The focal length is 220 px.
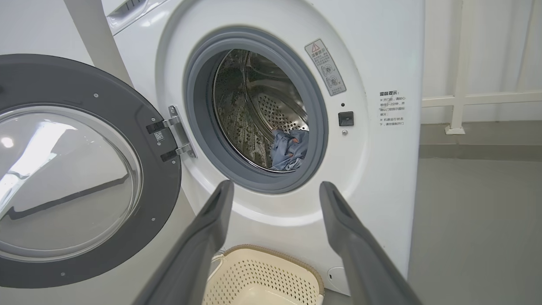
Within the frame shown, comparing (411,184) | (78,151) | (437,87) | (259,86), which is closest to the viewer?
(411,184)

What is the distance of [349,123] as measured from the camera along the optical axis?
32.2cm

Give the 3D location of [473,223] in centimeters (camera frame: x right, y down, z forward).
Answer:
(57.8, 20.3, 60.0)

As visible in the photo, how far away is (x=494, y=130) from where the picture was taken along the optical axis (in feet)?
2.851

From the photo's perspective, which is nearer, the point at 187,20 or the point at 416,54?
the point at 416,54

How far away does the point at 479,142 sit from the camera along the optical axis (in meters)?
0.836

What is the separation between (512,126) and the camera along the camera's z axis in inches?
33.90

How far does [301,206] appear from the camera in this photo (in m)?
0.448

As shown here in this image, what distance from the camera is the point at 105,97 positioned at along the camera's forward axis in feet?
1.306

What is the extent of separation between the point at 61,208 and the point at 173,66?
0.338 metres

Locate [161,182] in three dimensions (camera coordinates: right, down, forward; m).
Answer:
(-0.250, 0.069, 0.493)

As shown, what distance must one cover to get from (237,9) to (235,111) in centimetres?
40.5

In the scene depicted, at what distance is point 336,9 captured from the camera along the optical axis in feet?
0.815

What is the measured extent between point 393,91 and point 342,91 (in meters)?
0.067

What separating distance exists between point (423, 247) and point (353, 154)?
0.446 metres

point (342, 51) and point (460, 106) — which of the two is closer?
point (342, 51)

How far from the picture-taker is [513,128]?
0.850m

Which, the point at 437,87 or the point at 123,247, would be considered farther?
the point at 437,87

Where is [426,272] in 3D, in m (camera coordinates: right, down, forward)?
(0.376, 0.290, 0.511)

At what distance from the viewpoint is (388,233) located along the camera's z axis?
1.165ft

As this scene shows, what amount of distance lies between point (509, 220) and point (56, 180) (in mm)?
1079

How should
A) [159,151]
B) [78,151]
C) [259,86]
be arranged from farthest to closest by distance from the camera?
[259,86] > [159,151] > [78,151]

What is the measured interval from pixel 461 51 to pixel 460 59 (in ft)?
0.088
